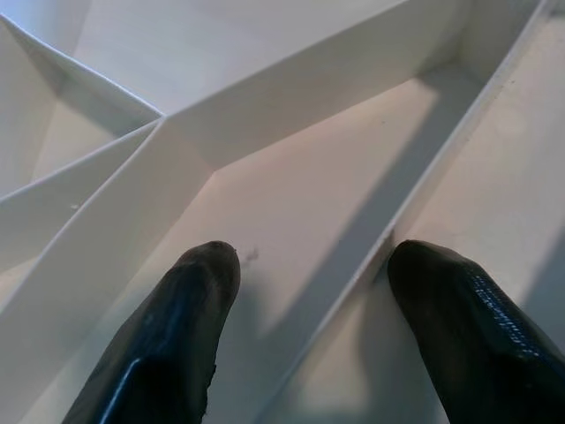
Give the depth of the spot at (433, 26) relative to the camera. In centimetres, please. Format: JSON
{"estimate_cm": 11.8}
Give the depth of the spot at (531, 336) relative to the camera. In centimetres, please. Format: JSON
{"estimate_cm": 6.1}
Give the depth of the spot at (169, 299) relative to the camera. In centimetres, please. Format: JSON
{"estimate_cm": 6.9}
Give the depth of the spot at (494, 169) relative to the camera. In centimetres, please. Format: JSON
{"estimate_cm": 11.4}
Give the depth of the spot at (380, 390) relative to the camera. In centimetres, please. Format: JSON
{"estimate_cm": 9.1}
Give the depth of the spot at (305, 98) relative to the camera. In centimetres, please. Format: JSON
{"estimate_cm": 12.7}
